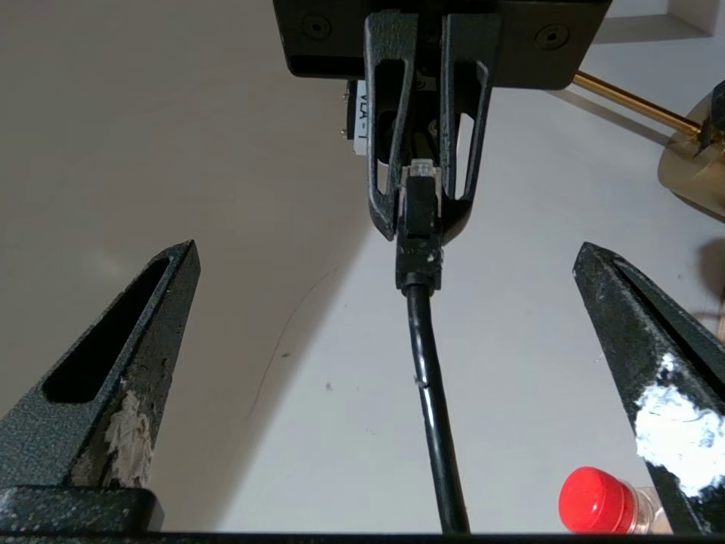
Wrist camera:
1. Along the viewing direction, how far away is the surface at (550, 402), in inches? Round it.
About 18 in.
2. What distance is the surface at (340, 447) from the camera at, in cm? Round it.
About 40 cm.
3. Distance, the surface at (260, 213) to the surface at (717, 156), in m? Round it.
About 0.44 m.
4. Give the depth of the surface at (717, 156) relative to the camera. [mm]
About 479 mm.
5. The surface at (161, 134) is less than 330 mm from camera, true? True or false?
False.
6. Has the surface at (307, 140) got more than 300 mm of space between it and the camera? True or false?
True.
